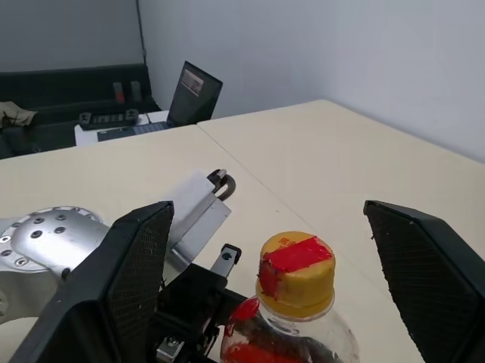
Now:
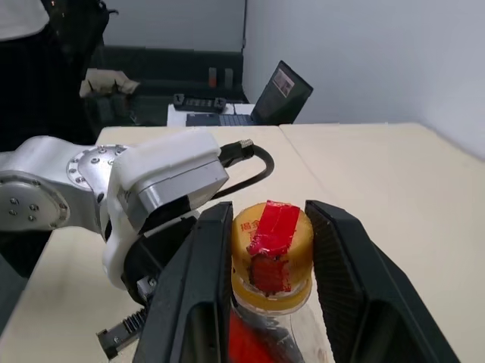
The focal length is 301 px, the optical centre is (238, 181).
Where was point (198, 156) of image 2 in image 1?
moved
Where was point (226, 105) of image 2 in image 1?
[139, 116]
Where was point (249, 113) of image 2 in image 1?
[165, 120]
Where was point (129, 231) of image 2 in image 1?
moved
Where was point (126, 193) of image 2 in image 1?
moved
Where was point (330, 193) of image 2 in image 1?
[261, 177]
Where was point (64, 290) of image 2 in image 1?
out of view
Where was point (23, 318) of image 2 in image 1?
out of view
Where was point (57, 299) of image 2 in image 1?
out of view
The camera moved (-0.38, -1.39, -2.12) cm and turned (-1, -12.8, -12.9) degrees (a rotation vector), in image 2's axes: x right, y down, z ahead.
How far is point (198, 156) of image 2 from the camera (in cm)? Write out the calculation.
Match in image 1: it moved, so can't triangulate
Depth ≈ 12.8 cm
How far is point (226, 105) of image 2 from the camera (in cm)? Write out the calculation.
Match in image 1: (139, 116)
Lens distortion: small
Corrected for the turn = (139, 116) rotated by (1, 12.8, 12.9) degrees = (225, 101)
Parallax in y = 101 − 105 = -4 px, too small to triangulate
Depth ≈ 115.5 cm
